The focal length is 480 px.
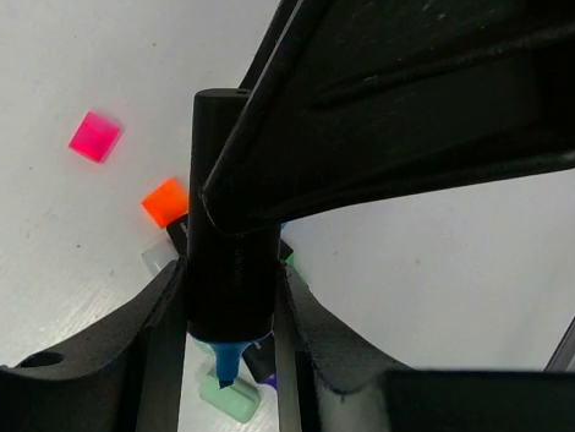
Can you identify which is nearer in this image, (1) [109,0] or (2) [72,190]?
(2) [72,190]

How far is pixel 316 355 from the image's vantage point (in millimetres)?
79

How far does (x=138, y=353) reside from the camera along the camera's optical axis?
0.08m

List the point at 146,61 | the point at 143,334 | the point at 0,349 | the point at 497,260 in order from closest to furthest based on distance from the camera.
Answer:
the point at 143,334 → the point at 0,349 → the point at 146,61 → the point at 497,260

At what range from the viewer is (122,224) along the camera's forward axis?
13.70 inches

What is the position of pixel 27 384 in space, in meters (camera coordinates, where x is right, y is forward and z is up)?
(-0.024, 0.042, -0.016)

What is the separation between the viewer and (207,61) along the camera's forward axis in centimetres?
37.8

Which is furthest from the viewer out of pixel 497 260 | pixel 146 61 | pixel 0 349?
pixel 497 260

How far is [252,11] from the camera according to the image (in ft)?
1.29

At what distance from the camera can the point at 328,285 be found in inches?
14.76

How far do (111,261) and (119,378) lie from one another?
30.1 cm

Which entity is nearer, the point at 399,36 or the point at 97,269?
the point at 399,36

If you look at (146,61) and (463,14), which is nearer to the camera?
(463,14)

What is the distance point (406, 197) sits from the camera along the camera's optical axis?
39.9 centimetres

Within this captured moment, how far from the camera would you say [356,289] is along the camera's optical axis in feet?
1.25

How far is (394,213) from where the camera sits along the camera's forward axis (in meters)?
0.39

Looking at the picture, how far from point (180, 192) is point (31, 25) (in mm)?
175

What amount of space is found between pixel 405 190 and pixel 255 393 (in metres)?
0.28

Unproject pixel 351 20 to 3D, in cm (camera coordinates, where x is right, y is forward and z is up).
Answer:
(1.2, 9.1, 3.7)

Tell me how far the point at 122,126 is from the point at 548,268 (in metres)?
0.37

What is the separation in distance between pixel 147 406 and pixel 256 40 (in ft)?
1.17

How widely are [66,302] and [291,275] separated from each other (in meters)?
0.26

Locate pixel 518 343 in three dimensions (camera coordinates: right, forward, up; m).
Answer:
(0.188, 0.402, -0.104)
